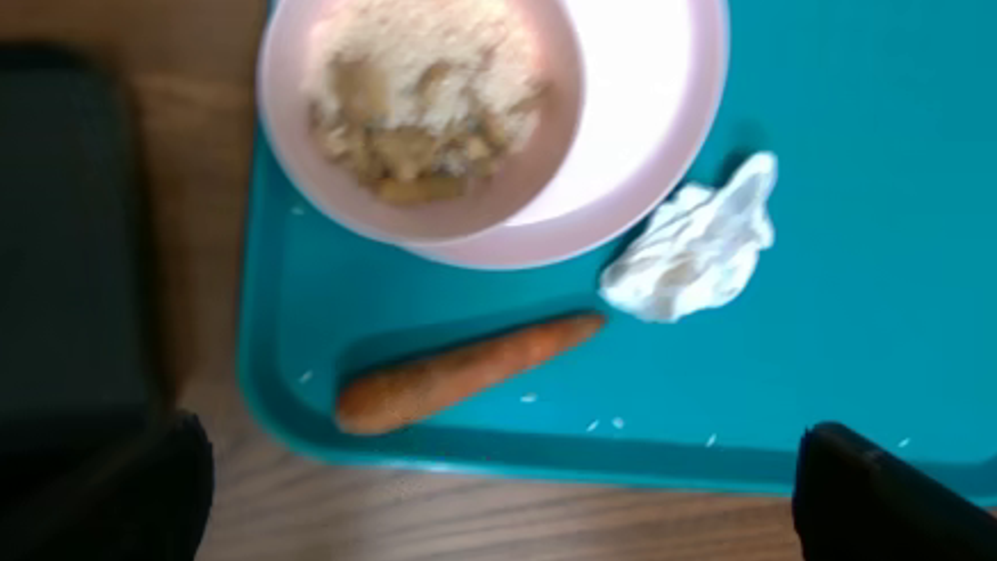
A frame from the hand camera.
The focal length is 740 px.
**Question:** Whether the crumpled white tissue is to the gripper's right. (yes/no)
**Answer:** yes

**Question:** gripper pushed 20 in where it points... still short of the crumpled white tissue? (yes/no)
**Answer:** no

